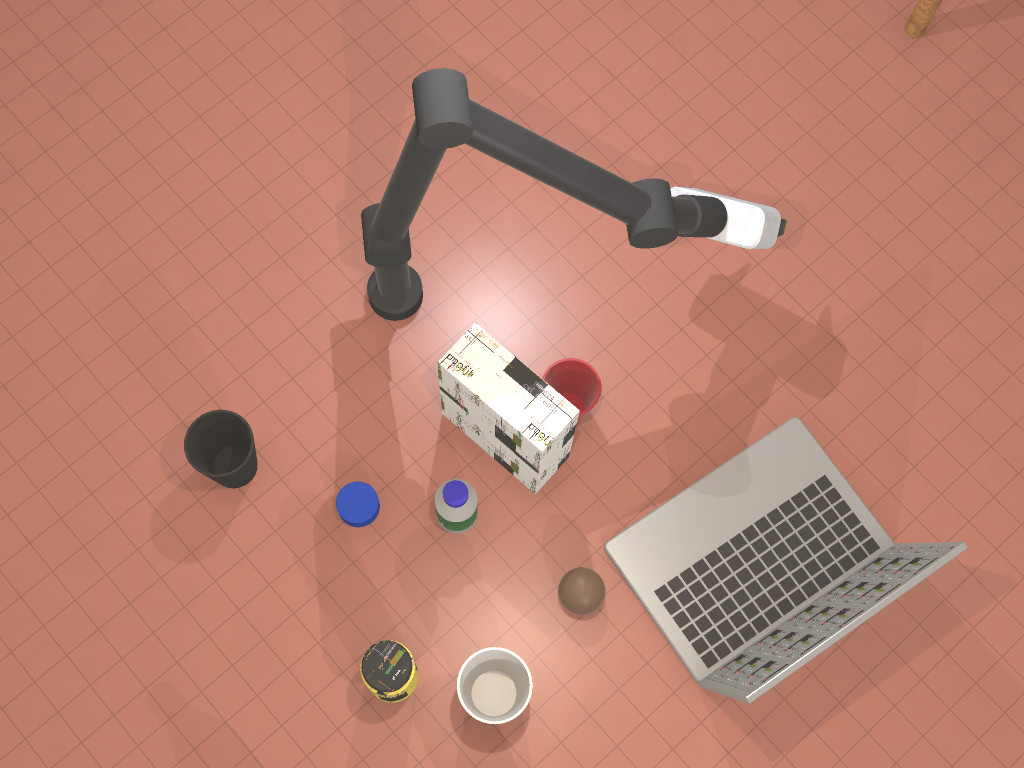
The camera sees the ball at (581, 591) at a depth of 1.62 m.
The jar at (389, 671) lies at a distance from the ball at (581, 591) of about 0.25 m.
distance from the cup at (575, 384) to the box at (506, 408) is roughly 0.21 m
Looking through the camera, the surface at (461, 594) is about 1.68 m away.
The surface at (669, 609) has a depth from the camera of 1.66 m.
From the viewpoint of this photo, the jar at (389, 671) is 1.53 m away.
The distance of the surface at (937, 419) from the surface at (669, 609) is about 0.43 m.
In the real scene, the surface at (870, 530) and the surface at (607, 20) are separated by 0.79 m, point to point.
